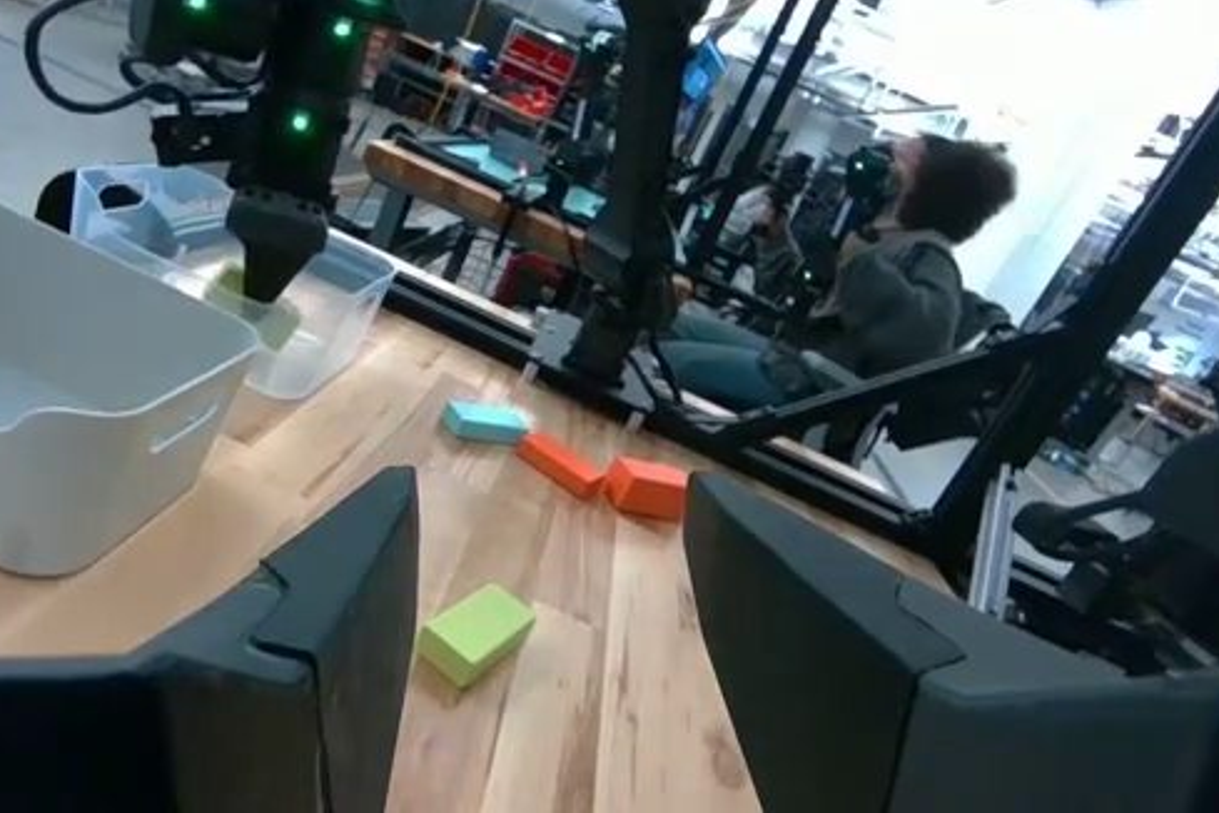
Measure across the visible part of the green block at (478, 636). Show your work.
Actual size ≈ 3.0 cm
Endpoints: (455, 607), (497, 660)
Size in pixels = √((497 − 455)² + (660 − 607)²) = 68 px
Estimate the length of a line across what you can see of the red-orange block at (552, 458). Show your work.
Actual size ≈ 6.3 cm
Endpoints: (524, 440), (597, 488)
Size in pixels = √((597 − 524)² + (488 − 440)²) = 87 px
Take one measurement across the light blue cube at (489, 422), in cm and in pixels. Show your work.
Actual size ≈ 6.6 cm
Endpoints: (442, 418), (529, 427)
Size in pixels = √((529 − 442)² + (427 − 418)²) = 87 px
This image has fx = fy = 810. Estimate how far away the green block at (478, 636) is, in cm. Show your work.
Distance from the camera = focal length × actual size ÷ size in pixels = 810 × 3.0 ÷ 68 = 35.7 cm
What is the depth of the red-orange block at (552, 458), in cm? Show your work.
Distance from the camera = focal length × actual size ÷ size in pixels = 810 × 6.3 ÷ 87 = 58.7 cm
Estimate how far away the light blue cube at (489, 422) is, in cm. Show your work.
Distance from the camera = focal length × actual size ÷ size in pixels = 810 × 6.6 ÷ 87 = 61.4 cm
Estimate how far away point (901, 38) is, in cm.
396.9
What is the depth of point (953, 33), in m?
3.937
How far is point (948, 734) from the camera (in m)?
0.055
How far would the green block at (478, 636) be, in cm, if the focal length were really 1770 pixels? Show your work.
Distance from the camera = focal length × actual size ÷ size in pixels = 1770 × 3.0 ÷ 68 = 78.1 cm
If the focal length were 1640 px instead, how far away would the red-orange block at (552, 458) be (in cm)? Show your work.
Distance from the camera = focal length × actual size ÷ size in pixels = 1640 × 6.3 ÷ 87 = 118.8 cm
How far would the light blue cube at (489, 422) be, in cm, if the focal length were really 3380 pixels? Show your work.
Distance from the camera = focal length × actual size ÷ size in pixels = 3380 × 6.6 ÷ 87 = 256.4 cm
